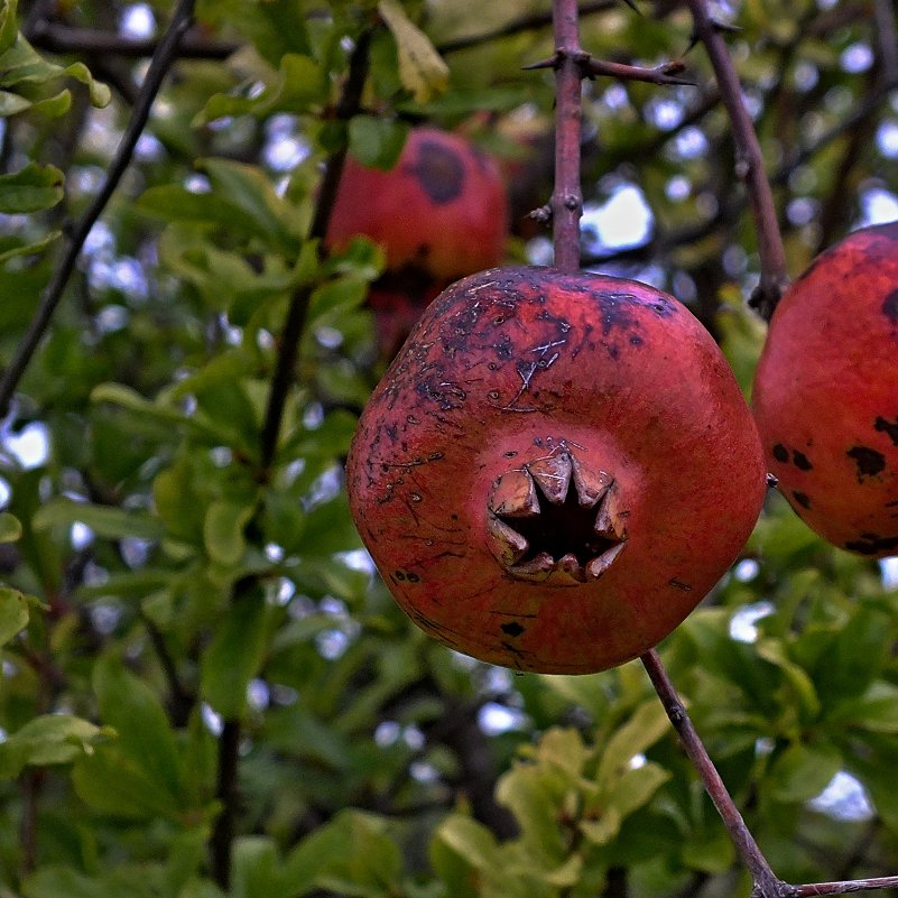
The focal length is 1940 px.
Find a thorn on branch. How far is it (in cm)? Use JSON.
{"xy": [616, 68], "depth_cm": 43.9}
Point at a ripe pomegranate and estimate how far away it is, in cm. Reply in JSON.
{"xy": [555, 469], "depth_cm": 38.3}
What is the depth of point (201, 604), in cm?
60.5
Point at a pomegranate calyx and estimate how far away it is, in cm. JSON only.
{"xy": [556, 520], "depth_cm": 39.0}
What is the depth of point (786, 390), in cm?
45.2
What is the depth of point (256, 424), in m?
0.62
